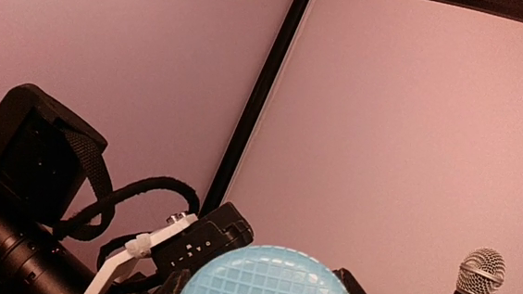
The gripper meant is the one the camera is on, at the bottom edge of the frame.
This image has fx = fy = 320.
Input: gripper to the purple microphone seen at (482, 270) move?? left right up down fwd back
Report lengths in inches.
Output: 8.1 right / 5.0 down / 3.2 forward
